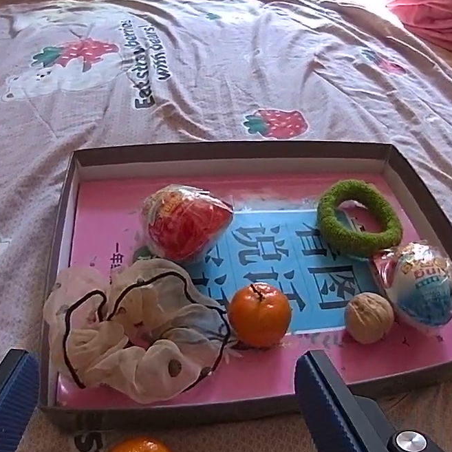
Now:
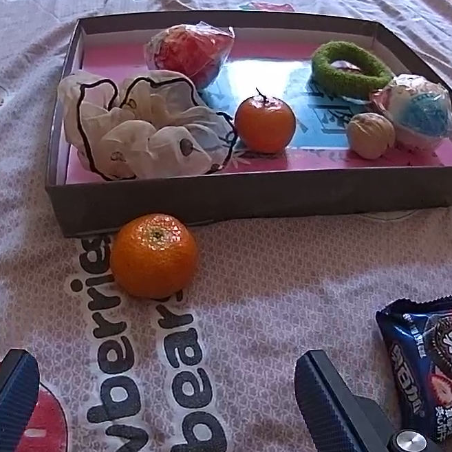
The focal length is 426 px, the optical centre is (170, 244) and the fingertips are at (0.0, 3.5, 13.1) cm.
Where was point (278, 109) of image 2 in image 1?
[273, 306]
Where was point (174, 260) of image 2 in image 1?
out of view
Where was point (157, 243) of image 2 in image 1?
out of view
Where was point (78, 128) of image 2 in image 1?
[64, 361]
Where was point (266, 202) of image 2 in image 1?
[251, 414]
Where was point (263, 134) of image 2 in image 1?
[256, 333]
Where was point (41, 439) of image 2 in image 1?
out of view
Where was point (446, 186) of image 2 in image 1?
[440, 372]
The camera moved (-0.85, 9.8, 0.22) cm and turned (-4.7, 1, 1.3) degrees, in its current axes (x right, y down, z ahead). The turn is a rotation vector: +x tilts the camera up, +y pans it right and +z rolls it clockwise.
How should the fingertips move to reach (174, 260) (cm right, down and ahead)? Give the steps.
Match in image 1: out of view, so can't triangulate
Depth ≈ 18.9 cm
Right of the camera = (x - centre x) × depth / focal length = (174 - 170) × 18.9 / 426 = 0.2 cm
Down from the camera = (y - centre y) × depth / focal length = (260 - 244) × 18.9 / 426 = 0.7 cm
Offset = (right, down, depth) - fingertips = (0.2, 0.7, 18.9) - (0.0, 3.5, 13.1) = (0.2, -2.8, 5.8) cm
Would the fingertips close on that exact spot? no
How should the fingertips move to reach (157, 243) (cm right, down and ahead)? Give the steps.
Match in image 1: out of view, so can't triangulate
Depth ≈ 19.1 cm
Right of the camera = (x - centre x) × depth / focal length = (157 - 170) × 19.1 / 426 = -0.6 cm
Down from the camera = (y - centre y) × depth / focal length = (243 - 244) × 19.1 / 426 = 0.0 cm
Offset = (right, down, depth) - fingertips = (-0.6, 0.0, 19.1) - (0.0, 3.5, 13.1) = (-0.6, -3.5, 6.0) cm
Would the fingertips close on that exact spot? no
